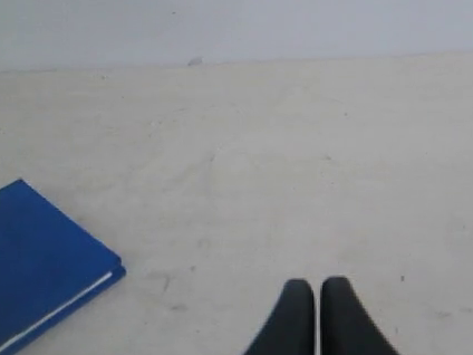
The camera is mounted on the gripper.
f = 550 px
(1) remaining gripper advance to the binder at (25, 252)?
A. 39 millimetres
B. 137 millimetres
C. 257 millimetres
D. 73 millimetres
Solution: C
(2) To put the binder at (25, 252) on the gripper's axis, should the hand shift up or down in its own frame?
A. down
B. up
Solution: A
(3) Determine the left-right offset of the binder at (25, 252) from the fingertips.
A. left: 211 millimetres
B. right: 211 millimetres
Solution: A
